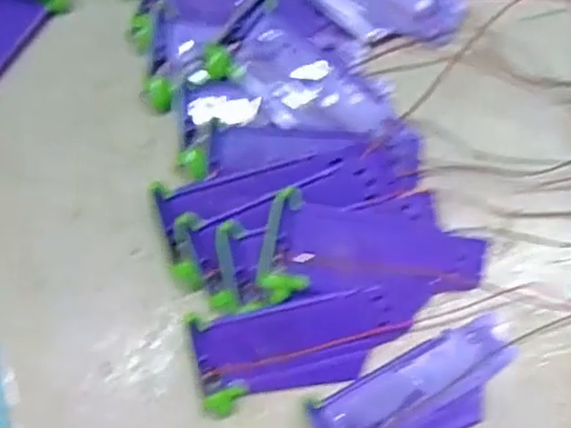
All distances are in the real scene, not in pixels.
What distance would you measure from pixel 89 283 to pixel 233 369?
2.82 inches

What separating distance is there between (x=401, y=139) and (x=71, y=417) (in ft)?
0.591

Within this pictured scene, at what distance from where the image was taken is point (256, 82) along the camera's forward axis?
11.40 inches

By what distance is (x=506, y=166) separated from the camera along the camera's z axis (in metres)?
0.278

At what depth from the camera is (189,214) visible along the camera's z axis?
0.884 feet

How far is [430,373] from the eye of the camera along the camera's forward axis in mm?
262

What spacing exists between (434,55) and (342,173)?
0.068m

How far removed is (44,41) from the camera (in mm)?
315

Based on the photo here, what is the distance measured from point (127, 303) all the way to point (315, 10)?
0.148 meters

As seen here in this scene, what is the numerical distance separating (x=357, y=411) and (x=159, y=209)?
0.371ft

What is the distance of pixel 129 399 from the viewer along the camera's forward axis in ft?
0.906

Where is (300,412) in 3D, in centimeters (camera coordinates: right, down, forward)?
(0.7, 8.1, 26.4)

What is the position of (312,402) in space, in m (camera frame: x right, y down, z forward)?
(0.012, 0.077, 0.263)

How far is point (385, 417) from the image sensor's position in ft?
0.849

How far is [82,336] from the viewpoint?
0.284m

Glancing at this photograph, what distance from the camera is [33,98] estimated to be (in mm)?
306

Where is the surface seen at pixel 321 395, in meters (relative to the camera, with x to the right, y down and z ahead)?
(0.016, 0.075, 0.265)
